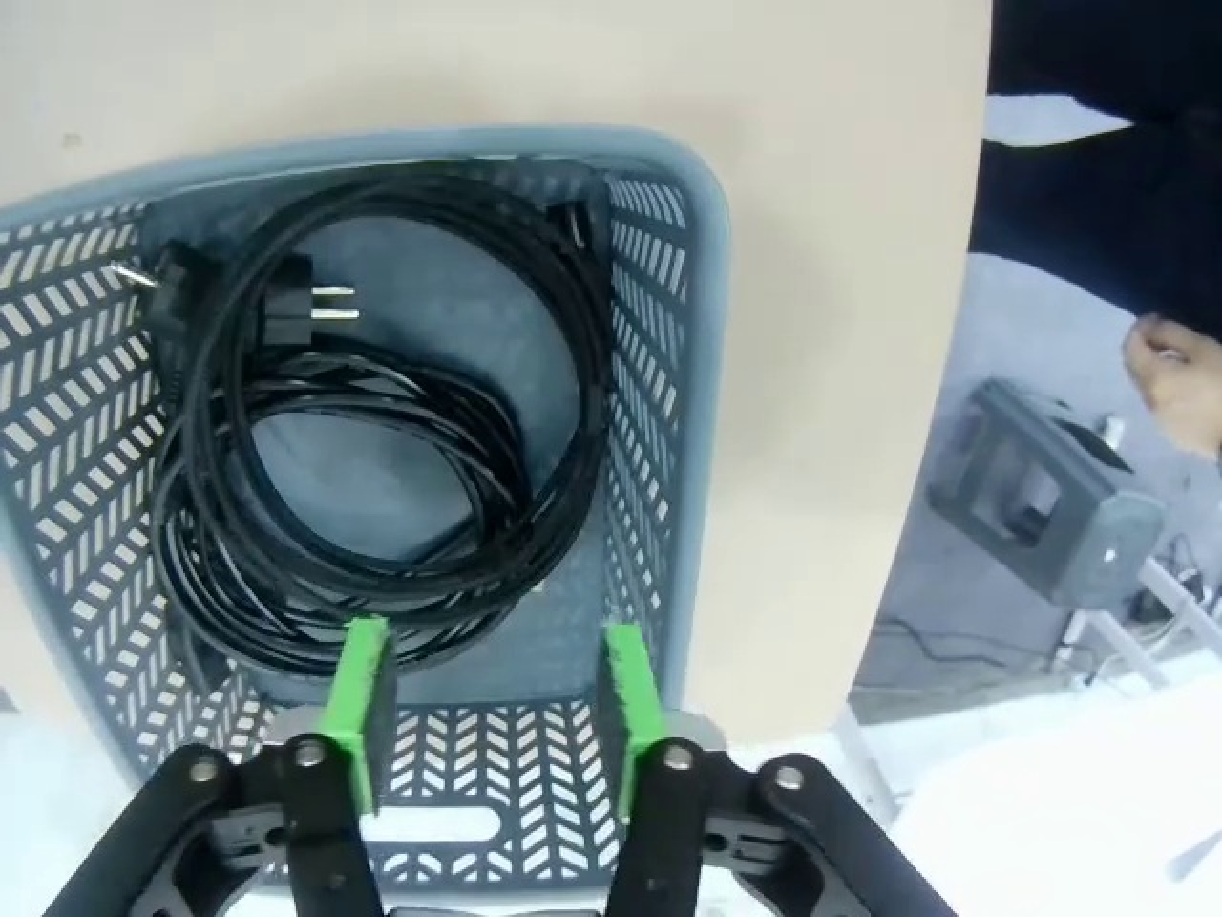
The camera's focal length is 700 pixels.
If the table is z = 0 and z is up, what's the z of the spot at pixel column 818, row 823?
Its height is 23.1cm.
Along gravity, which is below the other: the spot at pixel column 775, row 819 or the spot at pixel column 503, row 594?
The spot at pixel column 503, row 594 is lower.
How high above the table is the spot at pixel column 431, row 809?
It's 7.3cm up.
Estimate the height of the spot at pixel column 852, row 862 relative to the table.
Its height is 23.9cm.
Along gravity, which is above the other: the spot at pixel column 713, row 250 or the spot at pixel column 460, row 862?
The spot at pixel column 713, row 250 is higher.
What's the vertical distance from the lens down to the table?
It's 28.1cm up.
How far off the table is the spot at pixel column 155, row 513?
It's 5.3cm up.
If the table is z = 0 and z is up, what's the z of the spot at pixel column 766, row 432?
It's 0.0cm up.
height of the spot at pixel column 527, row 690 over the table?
It's 0.0cm up.
